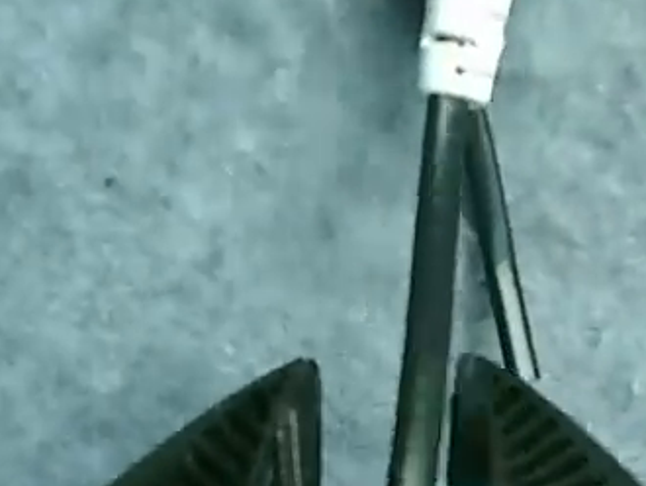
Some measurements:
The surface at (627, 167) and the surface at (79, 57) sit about 0.08 m from each other.
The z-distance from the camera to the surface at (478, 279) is 0.14 m.
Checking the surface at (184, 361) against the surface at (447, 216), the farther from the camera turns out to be the surface at (184, 361).
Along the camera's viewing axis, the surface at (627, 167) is 0.13 m out.
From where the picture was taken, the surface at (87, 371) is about 0.15 m away.
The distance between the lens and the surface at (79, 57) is 0.13 m.
